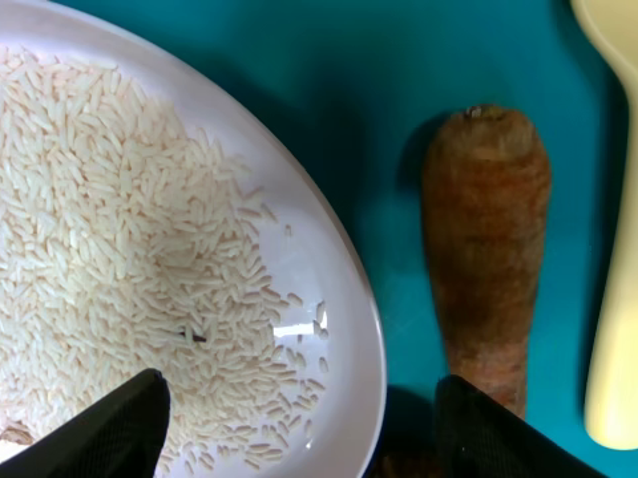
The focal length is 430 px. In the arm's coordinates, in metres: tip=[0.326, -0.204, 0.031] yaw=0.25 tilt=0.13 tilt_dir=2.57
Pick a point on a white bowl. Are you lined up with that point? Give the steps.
White bowl: at (311, 260)
Spot straight below the gripper: (308, 327)
Error right in the picture: about 0.001 m
Error up in the picture: about 0.020 m
Picture right, in the arm's axes = (cos(yaw), sin(yaw)) = (cos(0.25), sin(0.25)) = (0.969, 0.247)
Picture up, in the arm's axes = (-sin(yaw), cos(yaw)) = (-0.247, 0.969)
Move = error right * picture right + error up * picture up = 0.001 * (0.969, 0.247) + 0.020 * (-0.247, 0.969) = (-0.004, 0.020) m
Target = tip + move = (0.326, -0.204) + (-0.004, 0.020) = (0.322, -0.184) m
Distance to move = sqrt((-0.004)^2 + 0.020^2) = 0.02040 m
Lined up (within 0.02 m)? 0.02040 >= 0.02, so no
